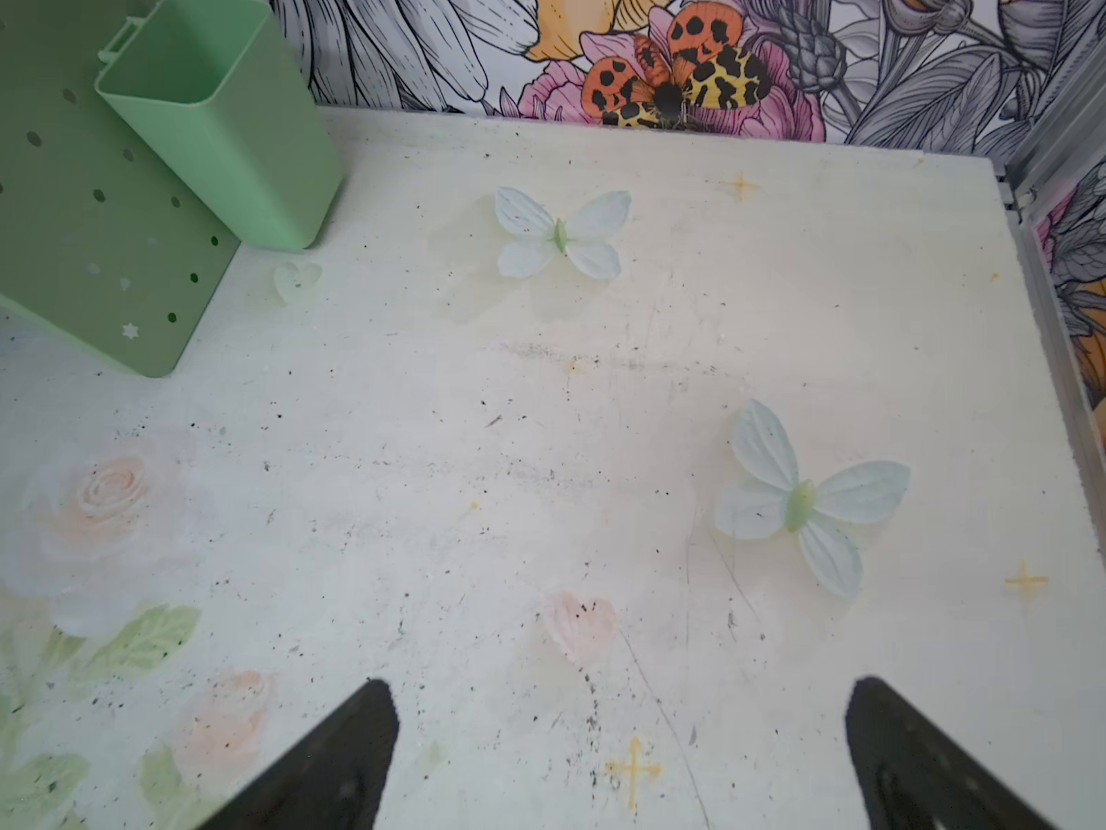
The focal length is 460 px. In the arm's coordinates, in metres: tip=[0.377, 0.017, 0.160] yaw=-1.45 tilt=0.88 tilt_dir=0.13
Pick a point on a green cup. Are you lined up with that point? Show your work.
Green cup: at (215, 130)
Spot straight below the gripper: (619, 675)
Offset right in the image ≈ -0.213 m
Offset up in the image ≈ 0.247 m
Image right, in the arm's axes = (cos(yaw), sin(yaw)) = (cos(-1.45), sin(-1.45)) = (0.121, -0.993)
Image up, in the arm's axes = (-sin(yaw), cos(yaw)) = (0.993, 0.121)
Move = offset right · image right + offset up · image up = -0.213 · (0.121, -0.993) + 0.247 · (0.993, 0.121) = (0.219, 0.241) m
New position = tip + move = (0.377, 0.017) + (0.219, 0.241) = (0.596, 0.258) m
Distance to move = √(0.219² + 0.241²) = 0.326 m
Lined up (within 0.02 m)? 0.326 ≥ 0.02, so no
